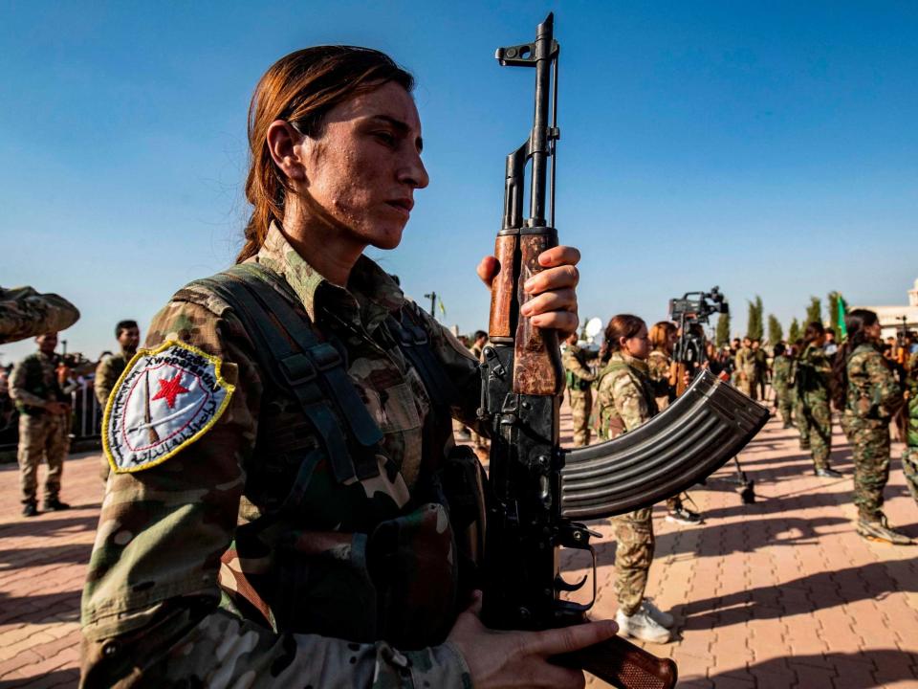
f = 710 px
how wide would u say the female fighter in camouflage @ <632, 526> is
About 0.4 m across.
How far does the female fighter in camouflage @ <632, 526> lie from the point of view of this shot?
Around 3.4 m.
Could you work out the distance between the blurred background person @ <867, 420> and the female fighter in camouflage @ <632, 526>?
Estimated: 2.6 m.
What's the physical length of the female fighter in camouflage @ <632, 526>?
I'd guess 1.7 m.
